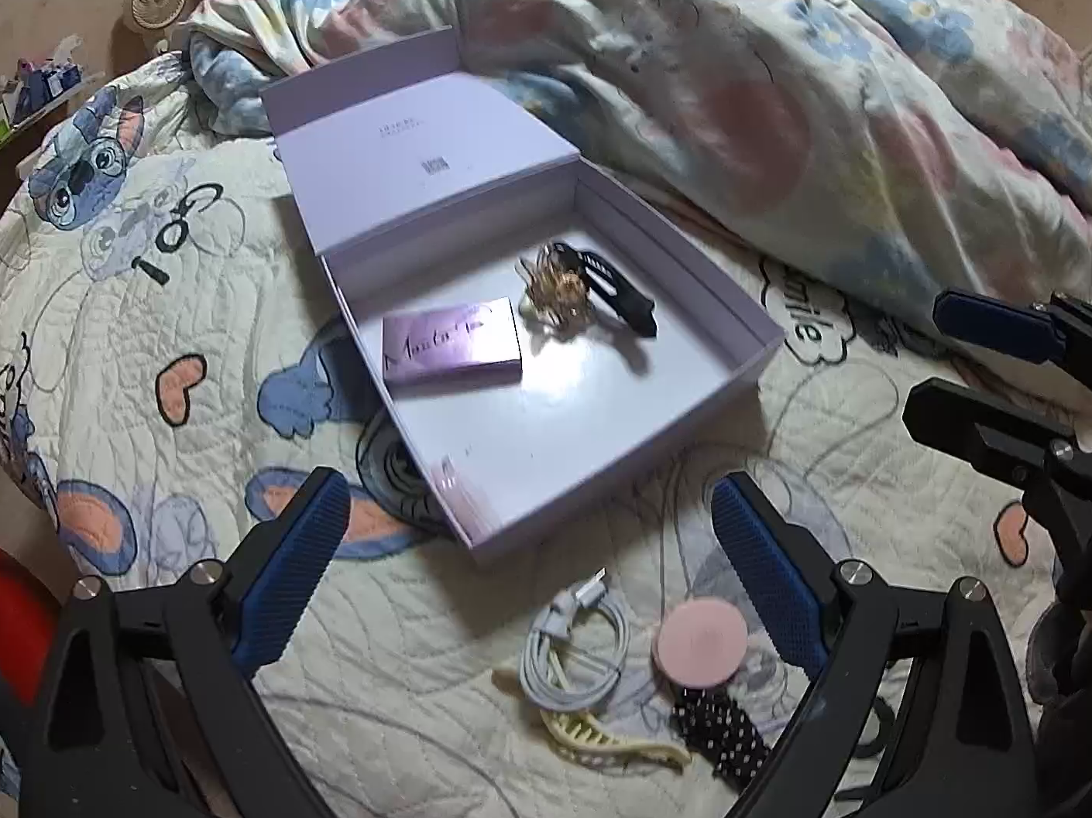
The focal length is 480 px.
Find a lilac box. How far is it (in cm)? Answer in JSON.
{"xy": [423, 180], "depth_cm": 34.6}
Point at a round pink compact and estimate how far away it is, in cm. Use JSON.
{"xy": [703, 638], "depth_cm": 19.5}
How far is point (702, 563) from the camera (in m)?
0.237
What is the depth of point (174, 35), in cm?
52.5
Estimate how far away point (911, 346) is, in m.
0.335
